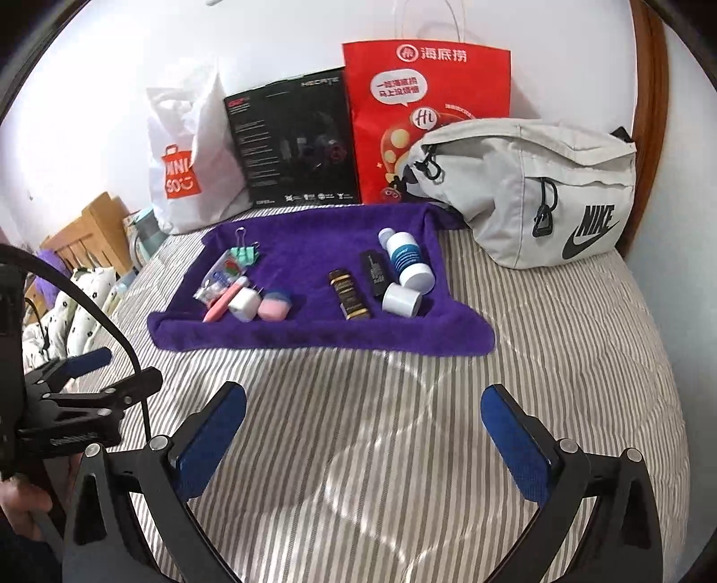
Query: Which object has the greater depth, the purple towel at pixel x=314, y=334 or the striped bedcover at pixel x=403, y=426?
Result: The purple towel lies farther out.
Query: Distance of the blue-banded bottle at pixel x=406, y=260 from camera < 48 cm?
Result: yes
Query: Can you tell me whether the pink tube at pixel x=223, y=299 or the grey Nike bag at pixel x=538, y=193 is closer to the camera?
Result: The grey Nike bag sits closer.
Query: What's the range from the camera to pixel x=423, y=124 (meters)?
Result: Looks like 0.312 m.
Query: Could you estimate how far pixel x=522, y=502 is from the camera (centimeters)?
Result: Roughly 15.0 cm.
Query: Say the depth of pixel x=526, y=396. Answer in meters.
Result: Its depth is about 0.210 m.
